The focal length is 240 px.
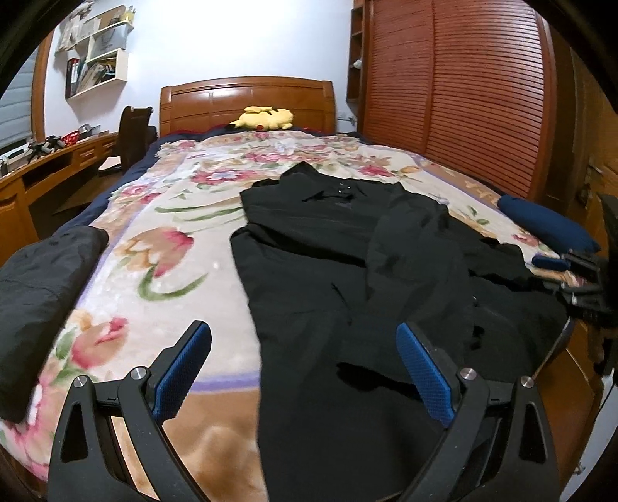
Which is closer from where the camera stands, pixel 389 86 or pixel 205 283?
pixel 205 283

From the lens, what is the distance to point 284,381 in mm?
150

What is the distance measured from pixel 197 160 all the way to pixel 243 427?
0.963 meters

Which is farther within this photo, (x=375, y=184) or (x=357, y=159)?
(x=357, y=159)

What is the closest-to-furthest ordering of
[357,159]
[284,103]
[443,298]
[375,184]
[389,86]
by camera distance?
[443,298] < [375,184] < [357,159] < [389,86] < [284,103]

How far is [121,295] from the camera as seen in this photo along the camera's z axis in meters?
0.227

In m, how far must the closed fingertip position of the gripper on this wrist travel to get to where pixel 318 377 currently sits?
0.053

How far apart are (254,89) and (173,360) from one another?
1895 mm

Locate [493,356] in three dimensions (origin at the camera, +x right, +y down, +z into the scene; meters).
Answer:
(0.164, 0.082, 0.142)

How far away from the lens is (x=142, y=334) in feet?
0.607

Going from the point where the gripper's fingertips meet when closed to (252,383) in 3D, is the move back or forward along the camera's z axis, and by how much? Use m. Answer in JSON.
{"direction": "forward", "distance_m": 0.025}

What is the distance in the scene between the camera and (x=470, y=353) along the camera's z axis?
0.150 meters

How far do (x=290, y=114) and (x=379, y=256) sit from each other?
1.538 metres

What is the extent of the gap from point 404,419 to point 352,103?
2.131m

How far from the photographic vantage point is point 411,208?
40.5 cm

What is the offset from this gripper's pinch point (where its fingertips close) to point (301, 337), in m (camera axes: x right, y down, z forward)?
(0.000, 0.028, 0.058)

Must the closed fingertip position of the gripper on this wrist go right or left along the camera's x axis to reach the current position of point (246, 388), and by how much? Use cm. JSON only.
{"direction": "left", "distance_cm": 4.0}

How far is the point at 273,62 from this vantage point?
1376 mm

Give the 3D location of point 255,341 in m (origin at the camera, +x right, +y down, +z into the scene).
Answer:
(-0.041, 0.071, 0.197)

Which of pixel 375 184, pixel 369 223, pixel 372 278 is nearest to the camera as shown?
pixel 372 278

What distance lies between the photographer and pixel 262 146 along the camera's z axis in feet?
3.572

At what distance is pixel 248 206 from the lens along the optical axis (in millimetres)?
404

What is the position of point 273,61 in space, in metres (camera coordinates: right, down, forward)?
(-0.225, -1.545, 1.373)

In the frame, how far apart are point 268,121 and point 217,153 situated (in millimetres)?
653

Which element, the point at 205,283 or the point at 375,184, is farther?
the point at 375,184

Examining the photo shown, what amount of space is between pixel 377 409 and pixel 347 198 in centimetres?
43.9

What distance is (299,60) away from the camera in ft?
4.641
